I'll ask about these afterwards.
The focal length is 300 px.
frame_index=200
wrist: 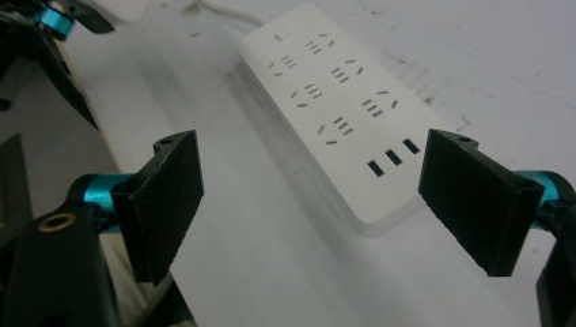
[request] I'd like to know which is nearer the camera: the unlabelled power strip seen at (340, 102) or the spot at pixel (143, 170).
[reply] spot at pixel (143, 170)
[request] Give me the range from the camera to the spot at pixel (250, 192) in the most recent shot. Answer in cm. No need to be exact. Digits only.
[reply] 24
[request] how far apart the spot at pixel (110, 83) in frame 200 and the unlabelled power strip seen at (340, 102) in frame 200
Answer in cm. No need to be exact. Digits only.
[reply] 29
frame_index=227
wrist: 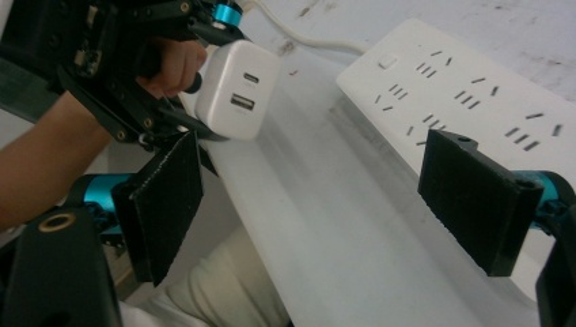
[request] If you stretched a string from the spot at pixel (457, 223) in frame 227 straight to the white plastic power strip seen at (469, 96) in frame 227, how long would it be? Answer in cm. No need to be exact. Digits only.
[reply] 14
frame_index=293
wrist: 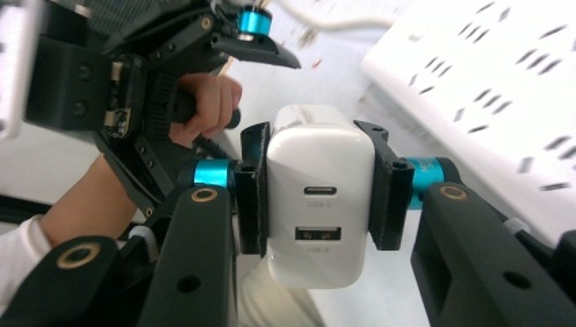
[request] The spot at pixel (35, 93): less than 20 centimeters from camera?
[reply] Yes
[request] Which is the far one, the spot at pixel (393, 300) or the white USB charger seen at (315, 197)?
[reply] spot at pixel (393, 300)
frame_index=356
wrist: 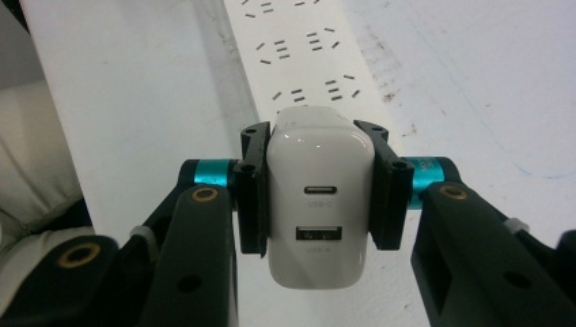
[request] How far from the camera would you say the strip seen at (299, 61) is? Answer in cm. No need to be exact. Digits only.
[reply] 21
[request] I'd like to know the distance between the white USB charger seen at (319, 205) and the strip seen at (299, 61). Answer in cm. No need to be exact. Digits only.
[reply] 15
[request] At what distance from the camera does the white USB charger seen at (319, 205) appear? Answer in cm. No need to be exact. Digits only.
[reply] 9
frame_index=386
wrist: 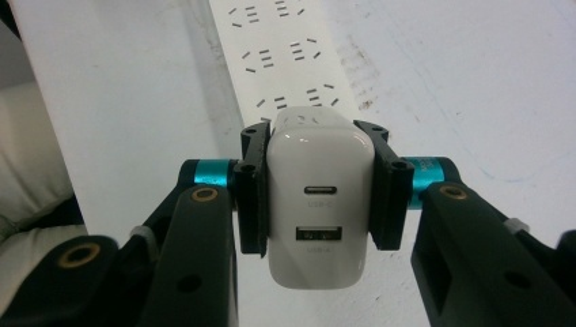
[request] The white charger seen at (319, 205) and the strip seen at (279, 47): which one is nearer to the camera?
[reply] white charger
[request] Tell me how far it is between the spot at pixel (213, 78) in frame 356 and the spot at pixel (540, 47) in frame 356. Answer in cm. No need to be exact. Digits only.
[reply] 29
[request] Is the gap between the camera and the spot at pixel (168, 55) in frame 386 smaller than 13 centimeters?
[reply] No
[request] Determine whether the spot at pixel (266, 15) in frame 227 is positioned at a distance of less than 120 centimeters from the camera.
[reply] Yes
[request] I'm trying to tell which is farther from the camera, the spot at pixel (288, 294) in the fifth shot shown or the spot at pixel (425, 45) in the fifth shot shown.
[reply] spot at pixel (425, 45) in the fifth shot shown
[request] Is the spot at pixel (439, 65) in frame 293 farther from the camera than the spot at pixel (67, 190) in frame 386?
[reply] No
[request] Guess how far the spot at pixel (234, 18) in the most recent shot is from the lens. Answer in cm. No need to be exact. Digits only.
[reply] 24
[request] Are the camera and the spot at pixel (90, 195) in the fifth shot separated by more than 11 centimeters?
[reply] Yes
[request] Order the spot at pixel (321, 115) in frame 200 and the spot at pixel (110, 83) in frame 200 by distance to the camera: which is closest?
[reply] spot at pixel (321, 115) in frame 200
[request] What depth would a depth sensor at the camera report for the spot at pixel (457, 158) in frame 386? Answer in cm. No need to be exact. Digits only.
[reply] 25
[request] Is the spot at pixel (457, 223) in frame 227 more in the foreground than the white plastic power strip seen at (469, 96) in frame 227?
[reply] Yes
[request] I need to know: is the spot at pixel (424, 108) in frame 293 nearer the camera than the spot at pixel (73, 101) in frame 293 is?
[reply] No
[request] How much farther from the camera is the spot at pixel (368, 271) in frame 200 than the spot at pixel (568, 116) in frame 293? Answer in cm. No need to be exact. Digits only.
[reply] 7
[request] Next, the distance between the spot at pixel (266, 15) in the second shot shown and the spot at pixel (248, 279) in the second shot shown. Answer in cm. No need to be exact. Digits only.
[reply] 40
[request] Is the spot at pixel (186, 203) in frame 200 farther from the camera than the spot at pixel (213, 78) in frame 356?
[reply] No
